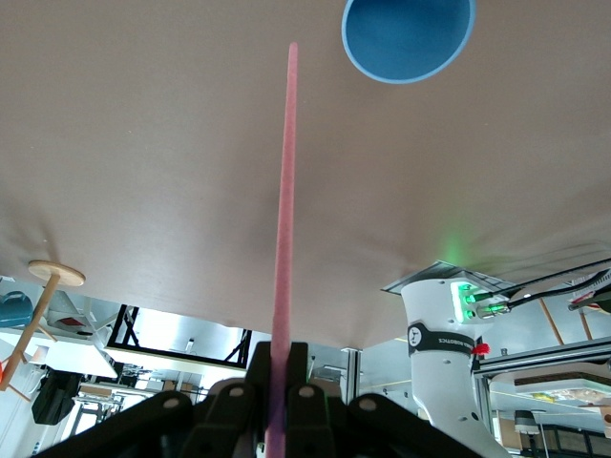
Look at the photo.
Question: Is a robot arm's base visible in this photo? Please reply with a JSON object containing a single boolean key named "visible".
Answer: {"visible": true}

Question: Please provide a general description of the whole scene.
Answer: The photo shows an upside-down view of a plain tabletop, with a long, thin pink object extending from the dark gripper and a rounded blue container near the upper edge. A white robotic device with glowing green lights and cables is mounted at the far side of the table. Beyond it is a cluttered indoor workspace with metal framing, furniture and various equipment.

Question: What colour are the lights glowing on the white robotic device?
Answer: The lights are green.

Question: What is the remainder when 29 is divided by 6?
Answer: The remainder is five.

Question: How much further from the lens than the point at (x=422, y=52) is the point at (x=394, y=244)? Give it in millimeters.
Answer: The point at (x=394, y=244) sits 402 mm further back.

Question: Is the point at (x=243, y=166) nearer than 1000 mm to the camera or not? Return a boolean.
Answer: true

